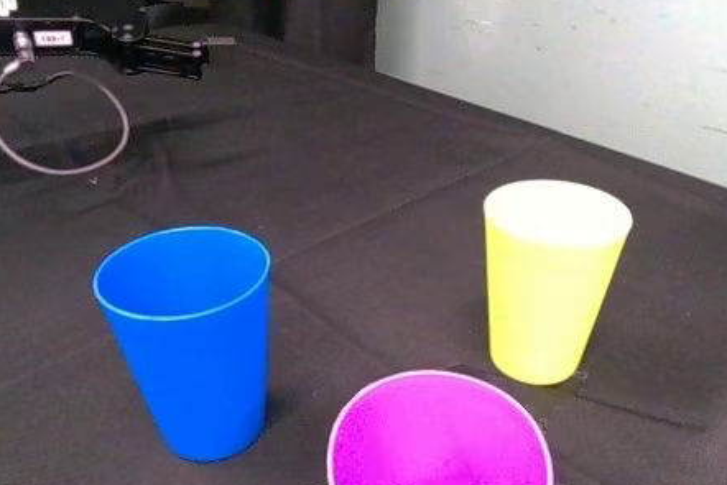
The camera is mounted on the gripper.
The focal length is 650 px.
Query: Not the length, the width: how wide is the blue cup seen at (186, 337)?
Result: 0.054 m
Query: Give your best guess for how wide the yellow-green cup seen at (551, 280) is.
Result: 0.054 m
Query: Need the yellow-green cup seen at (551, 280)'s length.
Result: 0.097 m
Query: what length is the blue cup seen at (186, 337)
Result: 0.094 m
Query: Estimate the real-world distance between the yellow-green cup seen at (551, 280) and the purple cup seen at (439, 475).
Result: 0.110 m
